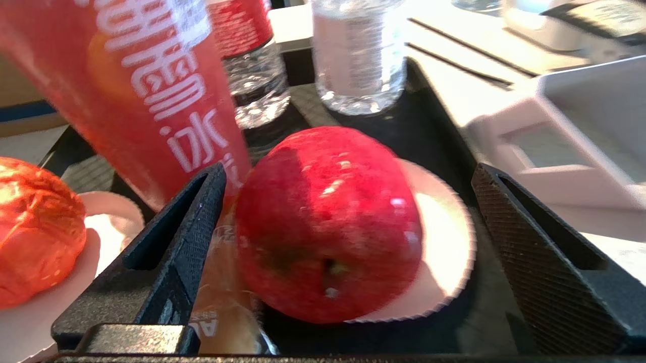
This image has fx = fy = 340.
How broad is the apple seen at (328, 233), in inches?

about 3 in

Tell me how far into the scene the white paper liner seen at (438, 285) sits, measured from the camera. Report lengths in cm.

about 15 cm

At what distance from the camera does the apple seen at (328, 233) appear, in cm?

about 11 cm

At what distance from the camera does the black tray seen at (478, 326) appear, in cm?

about 14 cm

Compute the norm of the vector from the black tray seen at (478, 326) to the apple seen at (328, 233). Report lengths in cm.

about 9 cm

